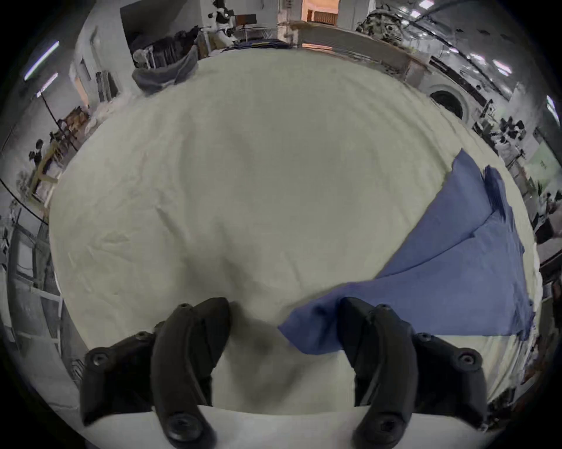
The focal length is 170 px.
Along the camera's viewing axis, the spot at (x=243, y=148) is 0.160 metres out.
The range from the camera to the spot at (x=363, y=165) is 0.157 metres.
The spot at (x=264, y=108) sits 0.182 metres from the camera.
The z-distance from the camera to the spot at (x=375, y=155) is 0.161 metres.
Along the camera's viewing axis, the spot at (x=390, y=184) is 0.150 metres out.
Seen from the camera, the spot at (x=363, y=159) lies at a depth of 0.159 metres.
